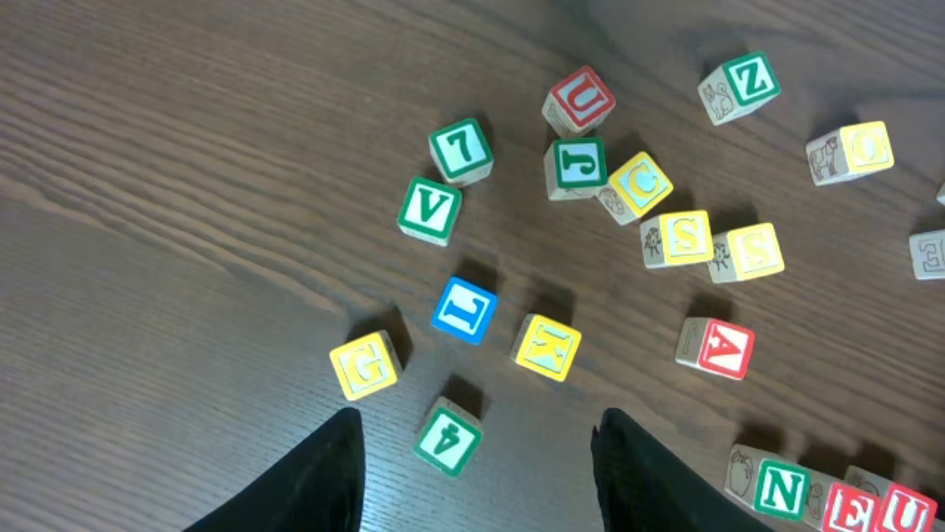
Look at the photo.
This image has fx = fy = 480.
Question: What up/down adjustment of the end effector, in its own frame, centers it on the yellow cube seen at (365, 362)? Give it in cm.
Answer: Down by 9.3 centimeters

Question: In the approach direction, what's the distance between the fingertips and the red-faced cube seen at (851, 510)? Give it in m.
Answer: 0.112 meters

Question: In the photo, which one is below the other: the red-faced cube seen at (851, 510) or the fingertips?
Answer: The red-faced cube seen at (851, 510)

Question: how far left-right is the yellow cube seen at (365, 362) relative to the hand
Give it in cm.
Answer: Left by 6.1 centimeters

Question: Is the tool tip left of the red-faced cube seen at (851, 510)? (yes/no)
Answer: Yes

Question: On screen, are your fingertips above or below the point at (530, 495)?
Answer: Above

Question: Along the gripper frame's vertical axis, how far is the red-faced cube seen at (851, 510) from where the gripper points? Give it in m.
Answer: Down by 0.172 meters

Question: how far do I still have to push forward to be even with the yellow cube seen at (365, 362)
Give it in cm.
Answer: 14.4 centimeters

